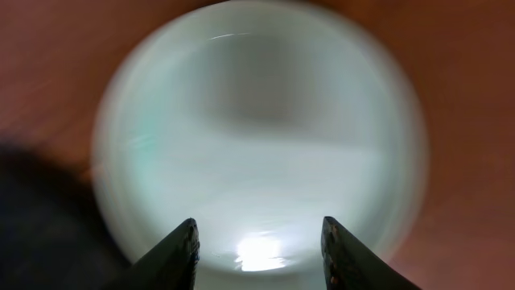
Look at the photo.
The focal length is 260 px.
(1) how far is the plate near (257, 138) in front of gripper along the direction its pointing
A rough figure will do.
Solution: The plate near (257, 138) is 0.09 m ahead.
